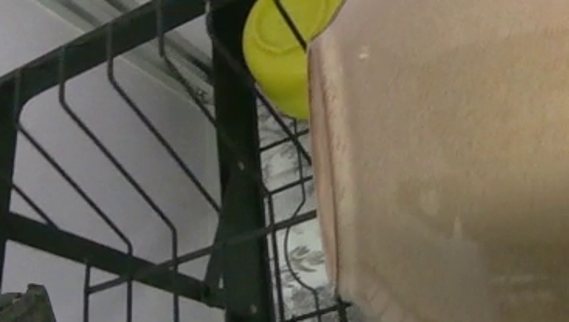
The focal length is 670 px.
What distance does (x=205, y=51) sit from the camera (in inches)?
23.12

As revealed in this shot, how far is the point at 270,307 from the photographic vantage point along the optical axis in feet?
1.411

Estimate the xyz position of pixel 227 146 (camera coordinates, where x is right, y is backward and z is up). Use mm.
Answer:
(-37, -456, 11)

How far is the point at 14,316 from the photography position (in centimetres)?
9.2

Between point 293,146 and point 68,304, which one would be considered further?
point 293,146

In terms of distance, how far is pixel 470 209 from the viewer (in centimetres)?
12.0

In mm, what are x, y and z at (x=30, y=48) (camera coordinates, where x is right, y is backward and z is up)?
(-164, -447, 74)

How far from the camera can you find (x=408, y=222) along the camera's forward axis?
0.411 ft

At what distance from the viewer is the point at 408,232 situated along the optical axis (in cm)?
12.6

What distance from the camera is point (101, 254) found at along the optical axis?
311mm

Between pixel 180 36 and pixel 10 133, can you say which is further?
pixel 180 36

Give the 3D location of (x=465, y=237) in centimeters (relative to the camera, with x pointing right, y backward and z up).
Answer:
(3.3, -12.1, -1.4)

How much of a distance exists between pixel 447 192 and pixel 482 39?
0.097ft

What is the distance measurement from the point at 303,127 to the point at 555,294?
38.1 cm

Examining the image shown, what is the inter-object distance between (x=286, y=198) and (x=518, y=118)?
38.3 cm

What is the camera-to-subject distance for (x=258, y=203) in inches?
18.26

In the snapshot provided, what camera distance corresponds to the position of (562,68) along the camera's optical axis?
0.373 feet

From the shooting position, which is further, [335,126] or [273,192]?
[273,192]

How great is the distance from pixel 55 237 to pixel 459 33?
21.7 centimetres

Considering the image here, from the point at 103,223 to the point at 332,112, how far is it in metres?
0.360

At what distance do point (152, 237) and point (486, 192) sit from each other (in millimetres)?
411

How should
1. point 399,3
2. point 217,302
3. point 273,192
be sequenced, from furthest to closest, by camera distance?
point 273,192 > point 217,302 > point 399,3

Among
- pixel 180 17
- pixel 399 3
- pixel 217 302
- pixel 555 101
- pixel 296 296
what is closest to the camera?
pixel 555 101
